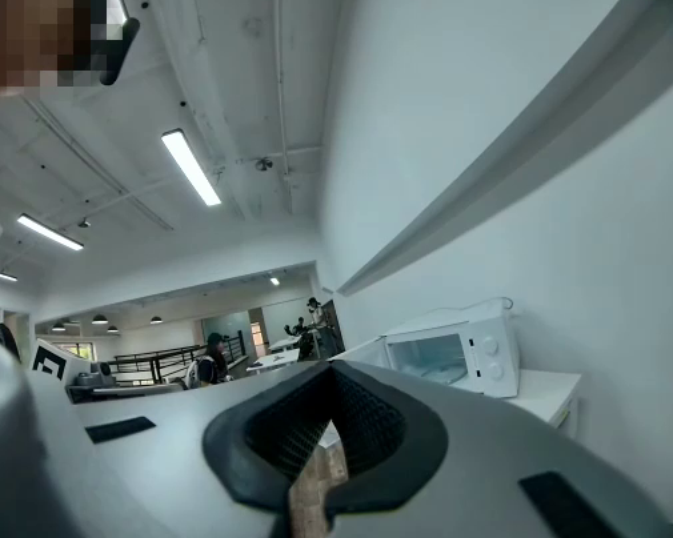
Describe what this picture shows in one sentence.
A wide-angle view from a gripper shows a white-walled indoor space with a microwave on a white surface at the right and a person in a dark cap in the background.
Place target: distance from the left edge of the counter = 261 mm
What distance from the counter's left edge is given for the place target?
261 mm
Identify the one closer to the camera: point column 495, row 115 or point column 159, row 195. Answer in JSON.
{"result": "point column 495, row 115"}
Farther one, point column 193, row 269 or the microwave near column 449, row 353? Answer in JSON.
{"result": "point column 193, row 269"}
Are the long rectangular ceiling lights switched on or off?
Switched on
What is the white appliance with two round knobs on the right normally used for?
It is normally used for heating food.
